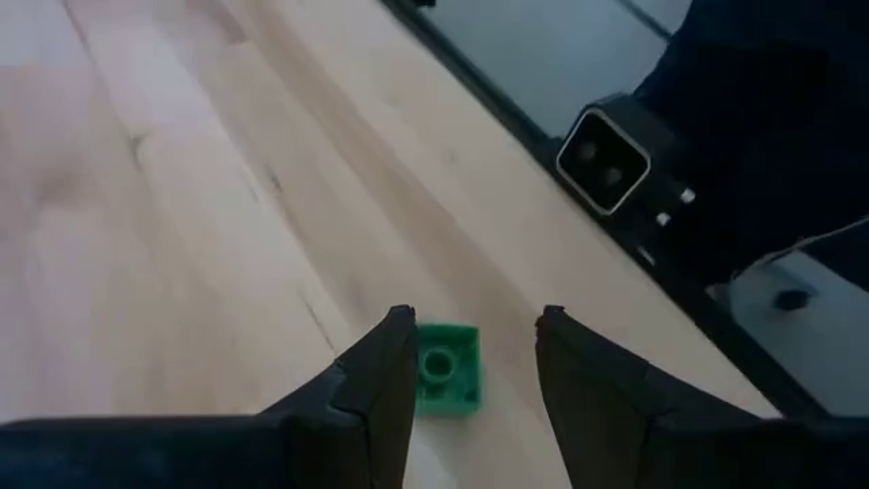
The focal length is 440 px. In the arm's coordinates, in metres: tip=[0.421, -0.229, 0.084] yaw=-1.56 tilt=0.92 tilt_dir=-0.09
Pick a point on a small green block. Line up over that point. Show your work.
Small green block: at (446, 367)
Where the gripper would land: (441, 394)
Error right in the image ≈ 0.001 m
Error up in the image ≈ 0.010 m
Image right, in the arm's axes = (cos(yaw), sin(yaw)) = (cos(-1.56), sin(-1.56)) = (0.011, -1.000)
Image up, in the arm's axes = (-sin(yaw), cos(yaw)) = (1.000, 0.011)
Move = error right * image right + error up * image up = 0.001 * (0.011, -1.000) + 0.010 * (1.000, 0.011) = (0.010, -0.001) m
Target = tip + move = (0.421, -0.229) + (0.010, -0.001) = (0.431, -0.230) m
Distance to move = sqrt(0.010^2 + (-0.001)^2) = 0.010 m
Already lined up (within 0.02 m)? 0.010 < 0.02, so yes
